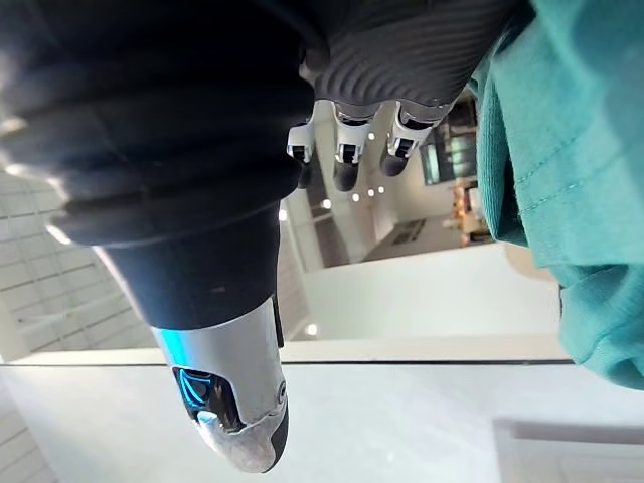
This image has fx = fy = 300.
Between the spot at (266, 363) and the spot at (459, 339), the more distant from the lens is the spot at (459, 339).
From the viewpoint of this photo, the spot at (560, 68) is 0.072 m away.
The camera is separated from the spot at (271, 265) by 0.068 m.
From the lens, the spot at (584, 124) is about 0.070 m away.
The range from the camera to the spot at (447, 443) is 0.580 m.
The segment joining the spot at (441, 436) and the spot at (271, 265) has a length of 0.672 m.
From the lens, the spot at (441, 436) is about 0.582 m away.
